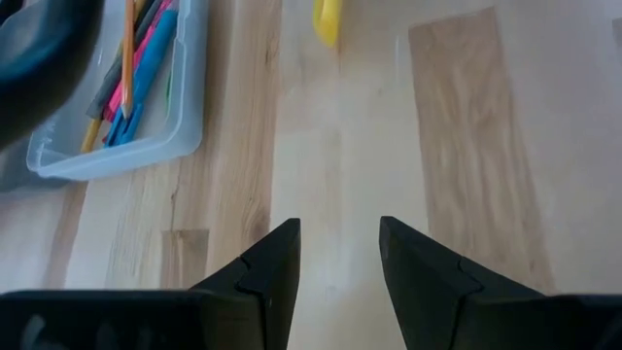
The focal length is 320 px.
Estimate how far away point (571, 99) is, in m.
0.145
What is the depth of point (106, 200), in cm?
24.6
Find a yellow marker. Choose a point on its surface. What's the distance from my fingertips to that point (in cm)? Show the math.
Where the fingertips would meet: pixel (342, 233), depth ≈ 11.0 cm
Yellow marker: pixel (325, 18), depth ≈ 19.0 cm
Forward = object depth - fingertip depth = 19.0 - 11.0 = 8.0 cm
Right of the fingertips ≈ -0.3 cm
Down from the fingertips ≈ -11.5 cm
Total distance = √(forward² + right² + down²) = √(8.0² + (-0.3)² + (-11.5)²) = 14.0 cm
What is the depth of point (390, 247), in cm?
9.2
